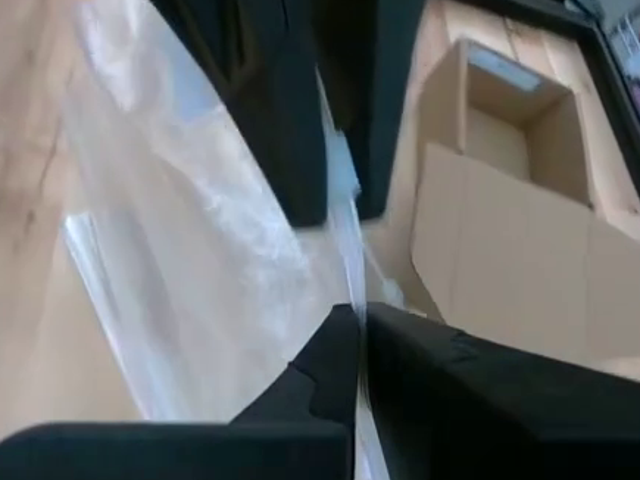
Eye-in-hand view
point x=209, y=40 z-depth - 0.109 m
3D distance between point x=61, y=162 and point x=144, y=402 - 0.129 m
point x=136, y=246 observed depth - 0.239 m
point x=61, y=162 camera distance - 0.242 m
